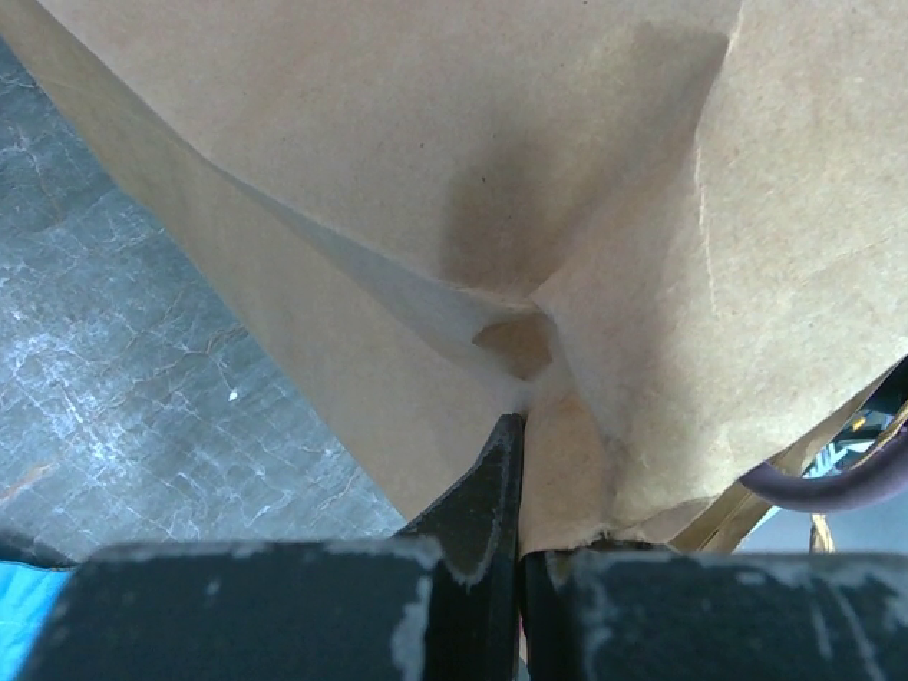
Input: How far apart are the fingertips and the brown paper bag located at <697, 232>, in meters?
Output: 0.082 meters
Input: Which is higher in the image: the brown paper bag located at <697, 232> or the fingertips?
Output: the brown paper bag located at <697, 232>
